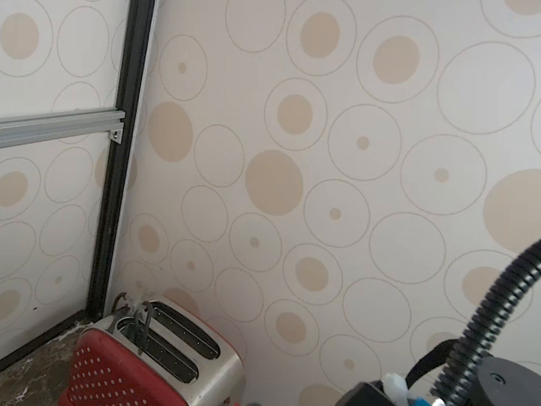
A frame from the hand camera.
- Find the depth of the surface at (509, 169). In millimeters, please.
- The surface at (509, 169) sits about 530 mm away.
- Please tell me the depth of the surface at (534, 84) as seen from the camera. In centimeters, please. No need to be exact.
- About 50 cm.
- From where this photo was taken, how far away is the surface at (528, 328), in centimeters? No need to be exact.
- Close to 57 cm.
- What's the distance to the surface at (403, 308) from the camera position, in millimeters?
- The depth is 633 mm.
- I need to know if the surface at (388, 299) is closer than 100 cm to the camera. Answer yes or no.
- yes
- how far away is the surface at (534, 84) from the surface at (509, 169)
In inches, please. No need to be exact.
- Just about 4 in.
